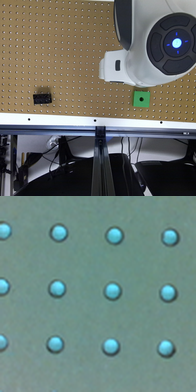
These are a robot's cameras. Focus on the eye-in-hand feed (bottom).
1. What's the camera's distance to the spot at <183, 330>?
27.2 cm
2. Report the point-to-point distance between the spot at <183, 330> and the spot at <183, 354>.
1.1 cm
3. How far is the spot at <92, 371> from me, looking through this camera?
27.3 cm
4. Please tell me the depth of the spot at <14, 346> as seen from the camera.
27.2 cm
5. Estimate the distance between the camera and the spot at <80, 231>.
26.9 cm
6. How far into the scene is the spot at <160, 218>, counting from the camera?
26.9 cm
